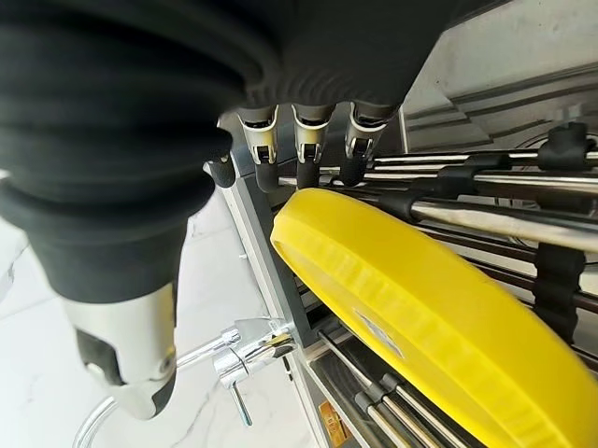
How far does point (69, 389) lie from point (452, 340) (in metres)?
0.518

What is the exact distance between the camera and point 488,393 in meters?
0.090

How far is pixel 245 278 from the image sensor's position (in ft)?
1.593

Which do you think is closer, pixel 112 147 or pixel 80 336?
pixel 112 147

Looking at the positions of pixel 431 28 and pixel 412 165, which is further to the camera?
pixel 412 165

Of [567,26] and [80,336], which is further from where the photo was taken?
[567,26]

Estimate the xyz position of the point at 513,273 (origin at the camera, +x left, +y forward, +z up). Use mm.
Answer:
(-115, 149, -17)

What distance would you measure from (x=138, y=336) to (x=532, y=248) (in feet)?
0.543

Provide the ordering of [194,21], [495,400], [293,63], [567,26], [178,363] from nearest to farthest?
[194,21], [293,63], [495,400], [567,26], [178,363]

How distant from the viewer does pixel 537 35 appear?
16.6 cm

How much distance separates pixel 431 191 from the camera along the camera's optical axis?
4.84 inches

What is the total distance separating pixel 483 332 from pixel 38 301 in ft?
1.557

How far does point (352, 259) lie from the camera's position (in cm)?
10.8

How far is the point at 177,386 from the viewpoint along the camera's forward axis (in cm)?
48.3

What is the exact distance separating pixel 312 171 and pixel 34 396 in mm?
502

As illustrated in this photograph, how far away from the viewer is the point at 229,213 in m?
0.444

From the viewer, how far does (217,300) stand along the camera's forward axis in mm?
477

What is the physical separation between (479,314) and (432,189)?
0.058 m

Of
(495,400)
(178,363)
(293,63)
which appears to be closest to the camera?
(293,63)

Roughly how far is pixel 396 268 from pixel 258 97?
70mm

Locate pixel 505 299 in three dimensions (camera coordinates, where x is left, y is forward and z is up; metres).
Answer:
(-0.071, 0.095, -0.019)

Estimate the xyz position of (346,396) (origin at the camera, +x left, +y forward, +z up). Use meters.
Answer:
(-0.065, 0.319, -0.169)

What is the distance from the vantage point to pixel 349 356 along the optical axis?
0.314 metres
